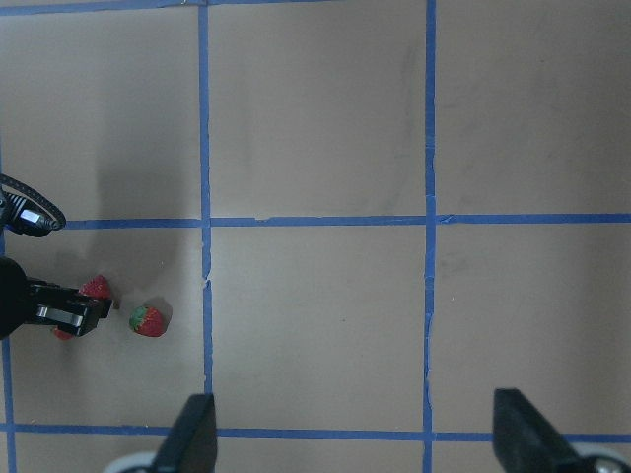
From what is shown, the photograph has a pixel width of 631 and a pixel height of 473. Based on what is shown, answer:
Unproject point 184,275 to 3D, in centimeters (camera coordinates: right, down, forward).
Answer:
(-14.5, 4.1, 50.3)

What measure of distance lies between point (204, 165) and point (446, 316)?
30.7cm

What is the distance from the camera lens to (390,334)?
49.4 centimetres

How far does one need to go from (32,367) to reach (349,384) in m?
0.361

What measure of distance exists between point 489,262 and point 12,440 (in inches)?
22.68

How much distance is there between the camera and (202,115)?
19.39 inches

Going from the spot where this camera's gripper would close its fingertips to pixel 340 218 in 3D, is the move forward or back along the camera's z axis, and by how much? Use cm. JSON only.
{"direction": "forward", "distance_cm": 33.0}

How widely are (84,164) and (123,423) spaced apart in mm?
294

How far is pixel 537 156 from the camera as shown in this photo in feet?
1.559

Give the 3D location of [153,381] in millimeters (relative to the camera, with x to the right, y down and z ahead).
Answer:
(-183, 161, 512)

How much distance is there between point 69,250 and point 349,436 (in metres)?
0.373

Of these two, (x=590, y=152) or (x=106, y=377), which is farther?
(x=106, y=377)

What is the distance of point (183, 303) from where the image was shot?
50.5cm

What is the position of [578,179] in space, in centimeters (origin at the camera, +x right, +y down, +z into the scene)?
(27.2, -6.1, 47.4)

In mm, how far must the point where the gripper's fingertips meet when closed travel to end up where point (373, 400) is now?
363

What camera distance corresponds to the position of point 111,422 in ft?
1.695

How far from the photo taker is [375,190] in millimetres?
487

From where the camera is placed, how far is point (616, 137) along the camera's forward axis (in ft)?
1.540

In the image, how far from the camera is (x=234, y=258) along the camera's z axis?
1.639ft

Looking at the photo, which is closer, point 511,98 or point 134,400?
point 511,98

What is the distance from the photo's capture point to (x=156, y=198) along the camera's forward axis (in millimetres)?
500

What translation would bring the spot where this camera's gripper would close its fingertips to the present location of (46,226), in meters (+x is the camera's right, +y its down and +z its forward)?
(-0.241, -0.068, 0.227)

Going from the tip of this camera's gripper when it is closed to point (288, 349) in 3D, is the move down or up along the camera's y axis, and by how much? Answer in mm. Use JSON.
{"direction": "down", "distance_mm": 64}

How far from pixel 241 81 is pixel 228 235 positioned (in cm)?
16.5
